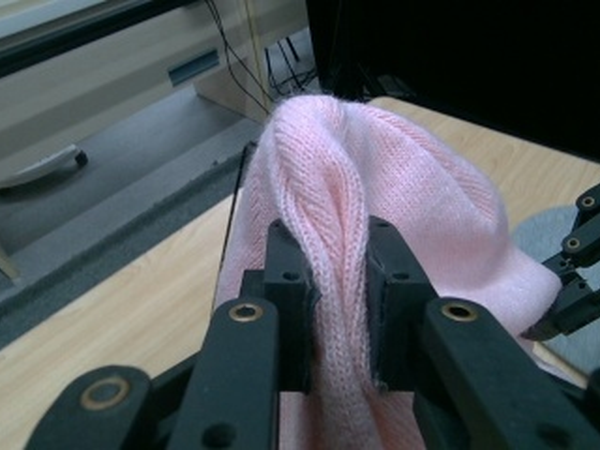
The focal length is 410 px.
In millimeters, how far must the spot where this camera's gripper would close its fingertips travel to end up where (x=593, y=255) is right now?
159

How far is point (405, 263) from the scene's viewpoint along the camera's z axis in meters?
0.084

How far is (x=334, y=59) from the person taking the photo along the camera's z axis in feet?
4.860

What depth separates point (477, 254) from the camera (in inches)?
5.73

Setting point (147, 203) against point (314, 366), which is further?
point (147, 203)

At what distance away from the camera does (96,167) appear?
5.630 ft

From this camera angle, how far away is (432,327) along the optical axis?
0.224ft

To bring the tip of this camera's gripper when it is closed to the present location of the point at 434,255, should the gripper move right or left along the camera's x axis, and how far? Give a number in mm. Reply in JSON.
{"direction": "right", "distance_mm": 38}

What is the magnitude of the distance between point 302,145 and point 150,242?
1.351m

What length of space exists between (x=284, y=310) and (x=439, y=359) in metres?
0.029

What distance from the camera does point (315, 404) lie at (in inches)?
3.43

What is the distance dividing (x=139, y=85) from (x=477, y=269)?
4.669 ft

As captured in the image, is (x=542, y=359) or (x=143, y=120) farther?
(x=143, y=120)

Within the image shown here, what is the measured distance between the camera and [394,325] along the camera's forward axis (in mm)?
79

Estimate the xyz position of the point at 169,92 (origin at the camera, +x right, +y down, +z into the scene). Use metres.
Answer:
(-0.466, -0.473, 1.431)

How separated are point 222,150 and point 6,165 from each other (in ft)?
2.537

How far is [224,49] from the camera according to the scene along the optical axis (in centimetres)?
150.4

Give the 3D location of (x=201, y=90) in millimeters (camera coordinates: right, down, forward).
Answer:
(-496, -675, 2019)

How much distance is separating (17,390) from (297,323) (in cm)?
44.8

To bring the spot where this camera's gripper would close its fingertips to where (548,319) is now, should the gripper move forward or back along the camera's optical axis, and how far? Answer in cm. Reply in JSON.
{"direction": "forward", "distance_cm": 7.5}

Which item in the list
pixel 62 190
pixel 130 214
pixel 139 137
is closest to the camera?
pixel 130 214

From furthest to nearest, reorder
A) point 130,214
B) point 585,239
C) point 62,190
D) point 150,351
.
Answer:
point 62,190, point 130,214, point 150,351, point 585,239

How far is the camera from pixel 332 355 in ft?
0.279

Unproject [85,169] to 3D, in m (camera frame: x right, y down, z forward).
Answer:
(-0.930, -0.240, 1.718)

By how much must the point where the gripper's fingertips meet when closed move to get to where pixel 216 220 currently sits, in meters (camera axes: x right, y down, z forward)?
(-0.119, -0.013, 0.427)

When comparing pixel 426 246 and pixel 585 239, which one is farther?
pixel 585 239

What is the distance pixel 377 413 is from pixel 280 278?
38mm
